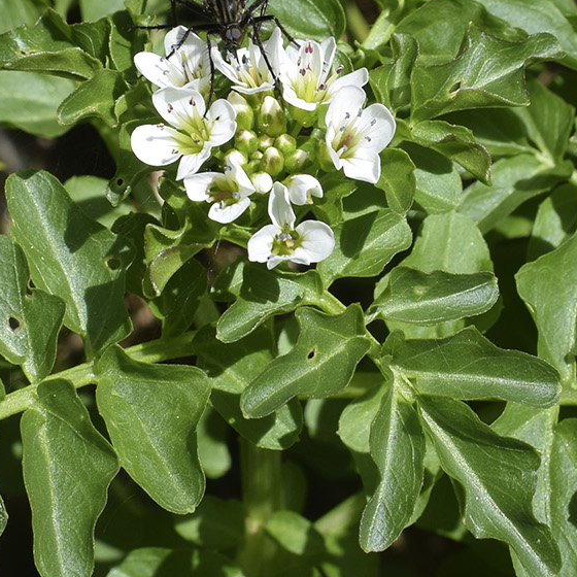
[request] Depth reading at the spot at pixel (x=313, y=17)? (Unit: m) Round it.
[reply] 0.15
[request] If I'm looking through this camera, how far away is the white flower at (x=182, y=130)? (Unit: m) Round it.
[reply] 0.13
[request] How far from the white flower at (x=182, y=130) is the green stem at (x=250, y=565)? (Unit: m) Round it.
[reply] 0.05
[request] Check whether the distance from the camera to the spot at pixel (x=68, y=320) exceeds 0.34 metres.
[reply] no
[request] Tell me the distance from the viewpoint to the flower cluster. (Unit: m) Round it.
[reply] 0.14
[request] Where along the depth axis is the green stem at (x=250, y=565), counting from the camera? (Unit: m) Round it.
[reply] 0.16
